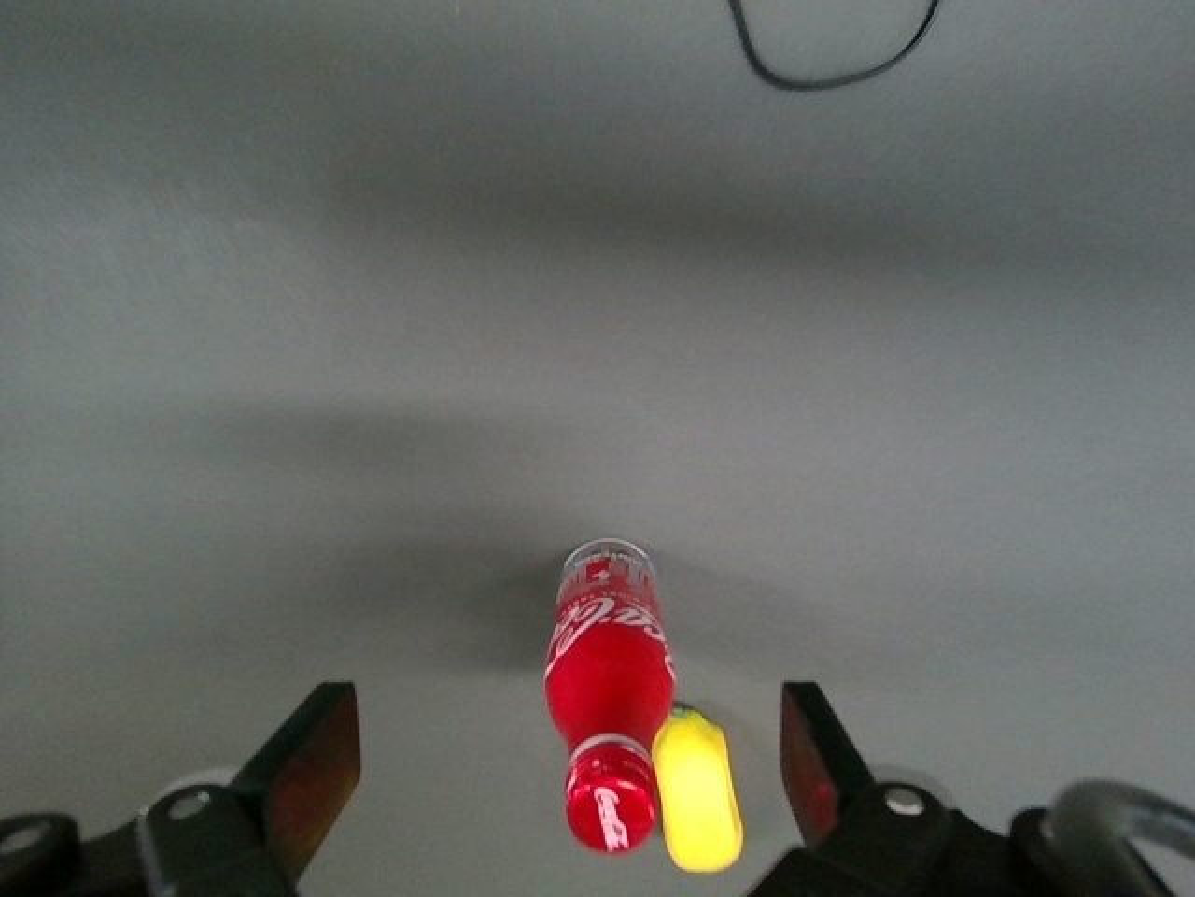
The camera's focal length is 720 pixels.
**From what you can see, is the red cap at (611,776) narrow enough to fit between fingers opened to 4cm? Answer yes or no.**
yes

**Express, in the camera's frame, the shift needed to bring the bottle at (607,677) to the location of the red cap at (611,776): left/right, up/down, forward/back. Roughly is fine.**
right by 0cm; down by 2cm; back by 4cm

